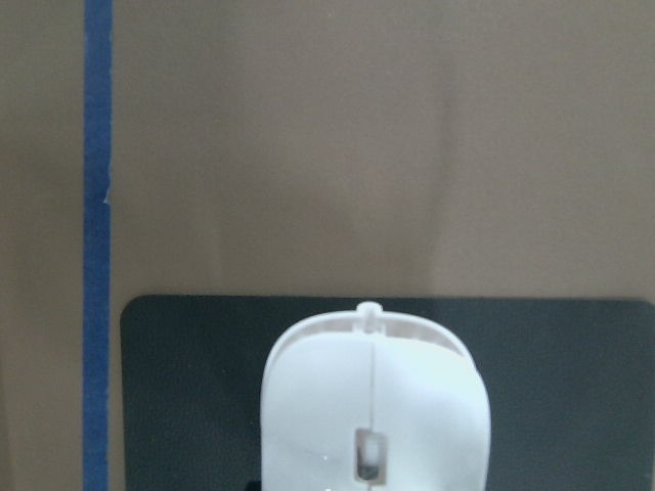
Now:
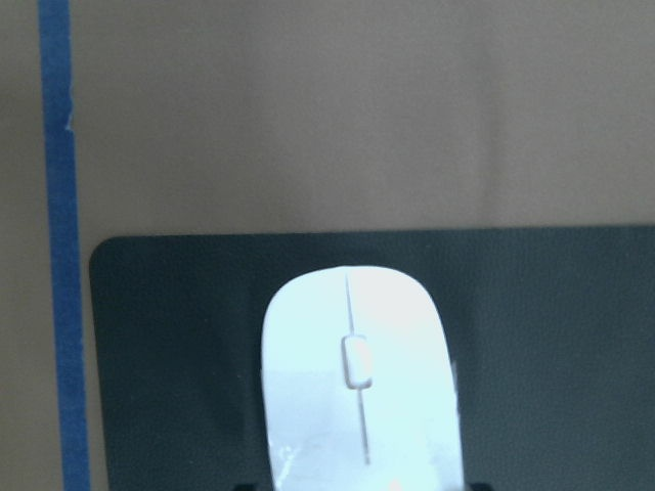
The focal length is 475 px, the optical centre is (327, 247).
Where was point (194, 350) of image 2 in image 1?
[211, 400]
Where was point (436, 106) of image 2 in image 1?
[431, 192]
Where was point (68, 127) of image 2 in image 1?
[105, 200]
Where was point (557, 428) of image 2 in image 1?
[533, 475]
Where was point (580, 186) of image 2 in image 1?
[555, 263]
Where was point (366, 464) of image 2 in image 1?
out of view
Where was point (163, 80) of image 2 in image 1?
[193, 162]
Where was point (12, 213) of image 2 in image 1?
[51, 274]
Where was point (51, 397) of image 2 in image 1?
[78, 440]
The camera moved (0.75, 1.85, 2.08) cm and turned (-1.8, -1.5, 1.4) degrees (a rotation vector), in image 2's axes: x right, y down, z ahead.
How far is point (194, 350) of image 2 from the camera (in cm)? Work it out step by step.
Same point in image 1: (211, 400)
Lens distortion: small
Without the rotation = (211, 400) rotated by (1.8, 1.5, -1.4) degrees = (229, 385)
Disparity in x = 229 - 194 = 35 px
Pixels from centre = 229 - 327 = -98 px
Depth = (focal length × move right - pixels from centre × move ahead) / disparity = (475 × 0.75 - (-98) × 2.08) / 35 = (356.25 - (-203.84)) / 35 = 560.09 / 35 = 16.0 cm
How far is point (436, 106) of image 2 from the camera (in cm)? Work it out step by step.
Same point in image 1: (431, 192)
Lens distortion: small
Without the rotation = (431, 192) rotated by (1.8, 1.5, -1.4) degrees = (443, 174)
Disparity in y = 174 - 106 = 68 px
Pixels from centre = 174 - 247 = -73 px
Depth = (focal length × move down - pixels from centre × move ahead) / disparity = (475 × 1.85 - (-73) × 2.08) / 68 = (878.75 - (-151.84)) / 68 = 1030.59 / 68 = 15.2 cm
